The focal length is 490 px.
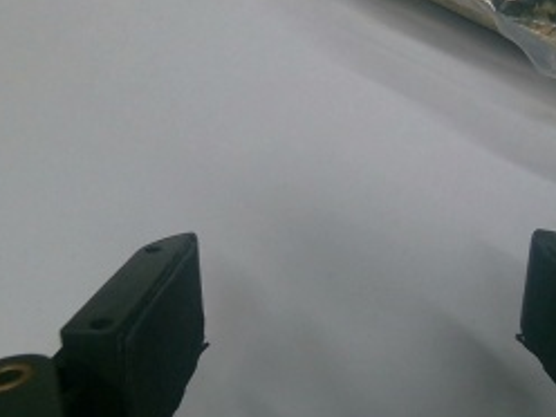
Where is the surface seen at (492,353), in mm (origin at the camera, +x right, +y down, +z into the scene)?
(51, 34, 110)

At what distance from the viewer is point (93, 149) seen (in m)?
0.158

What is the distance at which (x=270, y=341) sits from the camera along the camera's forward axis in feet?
0.386

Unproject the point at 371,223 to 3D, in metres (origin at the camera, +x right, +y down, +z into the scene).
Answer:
(0.026, 0.004, 0.132)

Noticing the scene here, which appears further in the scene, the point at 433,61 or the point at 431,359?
the point at 433,61

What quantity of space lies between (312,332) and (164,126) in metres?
0.084

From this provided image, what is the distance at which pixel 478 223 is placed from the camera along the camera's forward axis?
0.422 feet

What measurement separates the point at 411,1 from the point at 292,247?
114mm

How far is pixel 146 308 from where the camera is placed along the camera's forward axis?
0.236 ft

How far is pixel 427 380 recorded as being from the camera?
10.8 centimetres

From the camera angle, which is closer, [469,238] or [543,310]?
[543,310]

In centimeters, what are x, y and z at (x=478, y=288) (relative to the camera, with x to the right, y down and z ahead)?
(5.1, 2.0, 11.9)

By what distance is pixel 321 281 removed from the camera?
125 millimetres

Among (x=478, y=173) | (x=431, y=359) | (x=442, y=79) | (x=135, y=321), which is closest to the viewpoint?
(x=135, y=321)

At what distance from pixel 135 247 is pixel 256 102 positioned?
0.201ft

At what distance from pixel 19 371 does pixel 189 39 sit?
145 mm

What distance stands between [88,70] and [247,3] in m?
0.064

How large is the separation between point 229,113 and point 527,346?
4.35 inches

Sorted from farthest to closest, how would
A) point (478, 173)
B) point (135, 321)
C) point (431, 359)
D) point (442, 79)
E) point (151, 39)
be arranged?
point (151, 39) → point (442, 79) → point (478, 173) → point (431, 359) → point (135, 321)

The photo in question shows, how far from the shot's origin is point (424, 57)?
0.546 feet

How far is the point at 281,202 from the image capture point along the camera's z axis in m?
0.139

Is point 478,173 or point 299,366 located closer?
point 299,366

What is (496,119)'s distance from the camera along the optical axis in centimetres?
14.8
